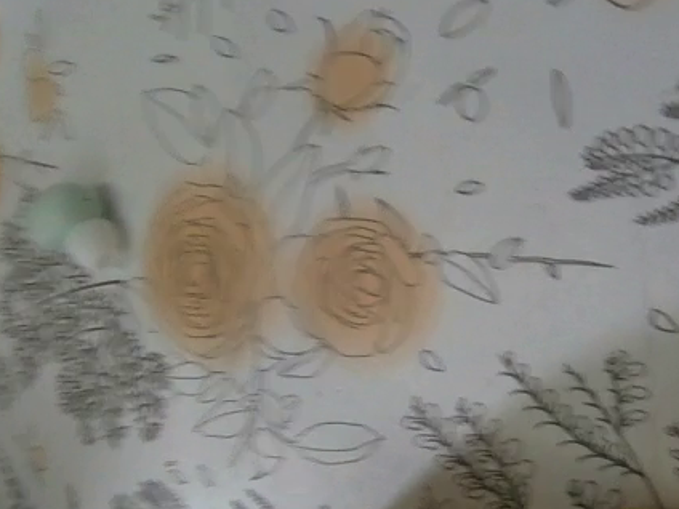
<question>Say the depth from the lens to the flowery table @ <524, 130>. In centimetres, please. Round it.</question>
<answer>10 centimetres.</answer>
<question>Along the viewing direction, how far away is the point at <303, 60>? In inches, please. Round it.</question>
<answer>5 inches.</answer>
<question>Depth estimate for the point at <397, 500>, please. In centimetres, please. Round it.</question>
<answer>11 centimetres.</answer>
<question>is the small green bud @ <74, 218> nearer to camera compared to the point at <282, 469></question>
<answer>No.</answer>
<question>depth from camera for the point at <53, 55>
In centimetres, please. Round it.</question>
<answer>17 centimetres.</answer>
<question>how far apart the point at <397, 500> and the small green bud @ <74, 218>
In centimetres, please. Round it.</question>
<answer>10 centimetres.</answer>
